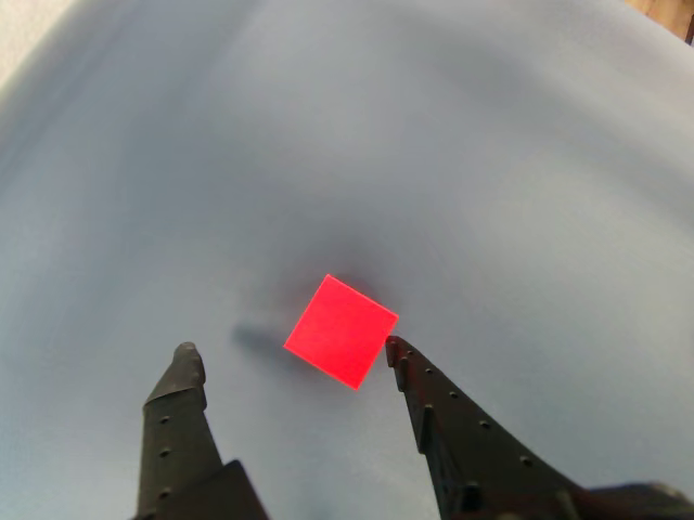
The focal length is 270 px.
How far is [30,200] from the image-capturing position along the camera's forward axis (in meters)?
0.137

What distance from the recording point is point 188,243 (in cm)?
14.4

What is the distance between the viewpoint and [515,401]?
5.94 inches

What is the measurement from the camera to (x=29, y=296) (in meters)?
0.131

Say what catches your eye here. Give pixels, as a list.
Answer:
- cube (338, 332)
